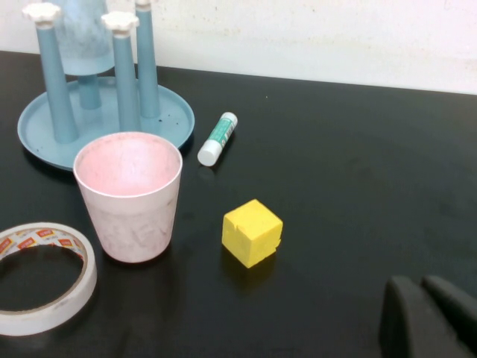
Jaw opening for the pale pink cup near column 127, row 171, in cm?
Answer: Looks like 6.8 cm.
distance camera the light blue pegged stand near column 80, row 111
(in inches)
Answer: About 19.4 in.
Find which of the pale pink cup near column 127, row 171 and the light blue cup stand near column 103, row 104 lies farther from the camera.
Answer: The light blue cup stand, it's more distant.
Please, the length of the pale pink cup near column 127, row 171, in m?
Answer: Estimated 0.100 m.
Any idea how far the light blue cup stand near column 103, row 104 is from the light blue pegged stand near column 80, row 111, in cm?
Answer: Estimated: 2.8 cm.
